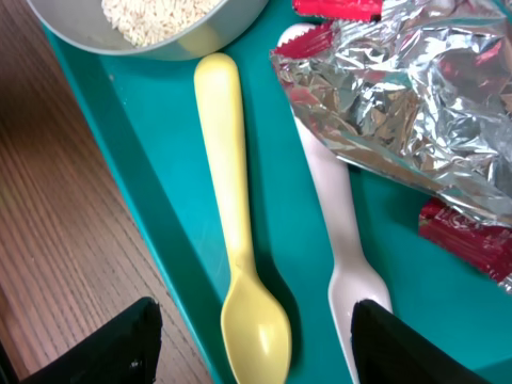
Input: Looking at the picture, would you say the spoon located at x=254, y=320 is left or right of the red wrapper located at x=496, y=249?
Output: left
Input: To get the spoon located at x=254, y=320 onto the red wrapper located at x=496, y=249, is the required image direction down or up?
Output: up
